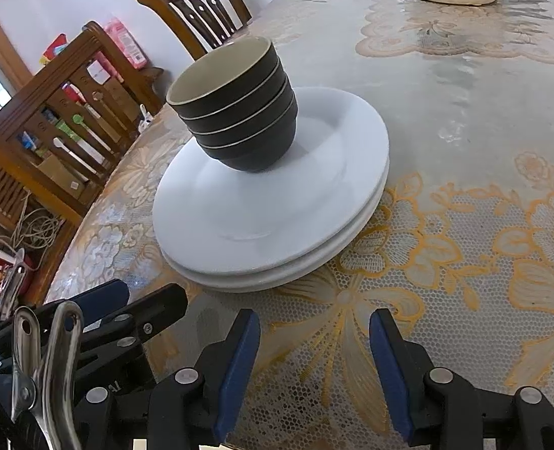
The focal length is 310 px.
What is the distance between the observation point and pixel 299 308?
145 millimetres

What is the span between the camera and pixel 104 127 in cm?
63.0

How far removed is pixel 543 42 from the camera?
0.687 feet

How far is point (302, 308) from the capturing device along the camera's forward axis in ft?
0.477

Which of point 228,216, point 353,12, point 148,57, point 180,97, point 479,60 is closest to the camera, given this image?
point 180,97

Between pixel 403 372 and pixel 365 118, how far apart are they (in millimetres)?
138

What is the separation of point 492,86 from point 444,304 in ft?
0.637

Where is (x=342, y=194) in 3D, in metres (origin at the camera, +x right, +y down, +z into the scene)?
(0.030, -0.014, 0.142)

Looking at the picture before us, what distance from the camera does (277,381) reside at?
0.128 meters

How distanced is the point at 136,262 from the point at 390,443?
19.7cm

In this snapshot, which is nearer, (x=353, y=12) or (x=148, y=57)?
(x=353, y=12)

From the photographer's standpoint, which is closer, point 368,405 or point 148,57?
point 368,405

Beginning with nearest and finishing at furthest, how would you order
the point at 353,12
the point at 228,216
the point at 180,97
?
1. the point at 180,97
2. the point at 228,216
3. the point at 353,12

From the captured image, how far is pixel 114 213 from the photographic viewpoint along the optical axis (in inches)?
10.56

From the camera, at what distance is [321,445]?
0.342 feet

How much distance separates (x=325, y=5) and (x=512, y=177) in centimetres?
48.8

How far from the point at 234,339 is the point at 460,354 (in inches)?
3.58

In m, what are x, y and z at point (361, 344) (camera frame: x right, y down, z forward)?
(0.036, 0.052, 0.125)

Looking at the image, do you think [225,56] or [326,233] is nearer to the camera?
[326,233]

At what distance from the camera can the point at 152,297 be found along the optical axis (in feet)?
0.450

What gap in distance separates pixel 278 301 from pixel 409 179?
0.328 ft

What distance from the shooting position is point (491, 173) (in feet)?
0.482

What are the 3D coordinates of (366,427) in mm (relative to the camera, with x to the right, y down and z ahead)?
(34, 81, 102)
